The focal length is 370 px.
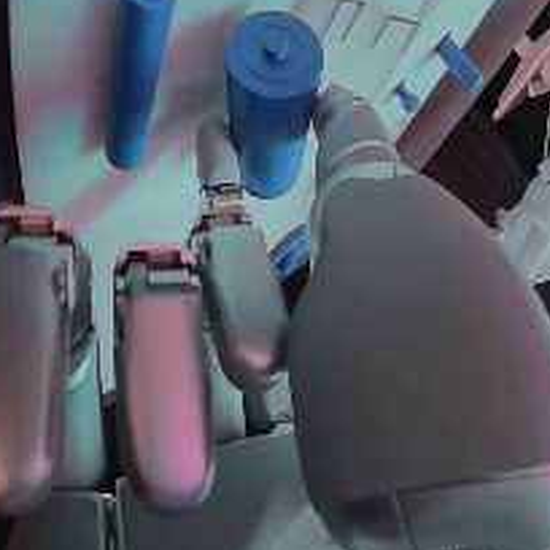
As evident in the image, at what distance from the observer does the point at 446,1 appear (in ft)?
0.67

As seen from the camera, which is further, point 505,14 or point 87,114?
point 505,14

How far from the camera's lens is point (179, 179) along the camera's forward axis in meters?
0.16

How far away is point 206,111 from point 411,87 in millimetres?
212

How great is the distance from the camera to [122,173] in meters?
0.13

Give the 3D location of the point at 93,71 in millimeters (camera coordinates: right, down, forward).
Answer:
(-54, -46, 92)

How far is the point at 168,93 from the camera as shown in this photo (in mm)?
119

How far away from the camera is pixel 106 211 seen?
0.14m

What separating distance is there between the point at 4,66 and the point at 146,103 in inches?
1.65

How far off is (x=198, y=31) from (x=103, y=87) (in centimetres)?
3.4

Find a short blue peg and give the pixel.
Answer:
(276, 101)

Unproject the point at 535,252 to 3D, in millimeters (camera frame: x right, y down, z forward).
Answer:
(251, -12, 296)

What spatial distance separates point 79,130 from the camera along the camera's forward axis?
0.10 meters

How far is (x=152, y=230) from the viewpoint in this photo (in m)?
0.18

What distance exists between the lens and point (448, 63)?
0.24 meters

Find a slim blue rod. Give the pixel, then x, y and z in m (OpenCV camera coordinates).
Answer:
(136, 68), at (-0.037, -0.043, 0.085)

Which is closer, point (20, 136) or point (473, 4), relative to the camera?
point (20, 136)

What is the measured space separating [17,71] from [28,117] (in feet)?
0.04

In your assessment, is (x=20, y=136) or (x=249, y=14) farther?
(x=249, y=14)
